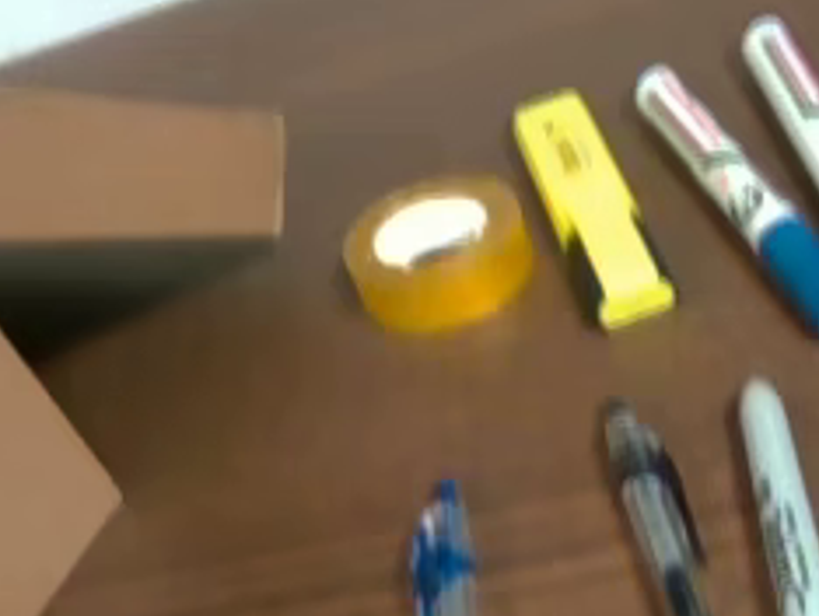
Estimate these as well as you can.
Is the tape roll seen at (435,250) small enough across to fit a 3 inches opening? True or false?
true
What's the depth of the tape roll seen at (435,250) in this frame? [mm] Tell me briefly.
The tape roll seen at (435,250) lies at roughly 359 millimetres from the camera.
